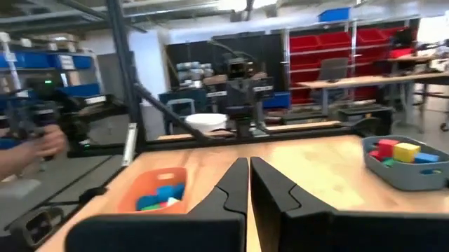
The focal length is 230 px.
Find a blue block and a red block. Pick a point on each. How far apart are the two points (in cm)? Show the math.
Blue block: at (147, 200), depth ≈ 42.2 cm
Red block: at (387, 143), depth ≈ 48.1 cm
Gap across the image ≈ 49.9 cm
Depth gap = 48.1 - 42.2 = 5.9 cm
Straight-line distance = √(gap across the image² + depth gap²) = √(49.9² + 5.9²) = 50.2 cm
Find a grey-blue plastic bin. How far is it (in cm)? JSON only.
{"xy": [403, 175], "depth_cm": 40.6}
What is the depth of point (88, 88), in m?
3.32
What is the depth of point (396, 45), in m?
3.59
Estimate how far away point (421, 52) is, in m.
3.37
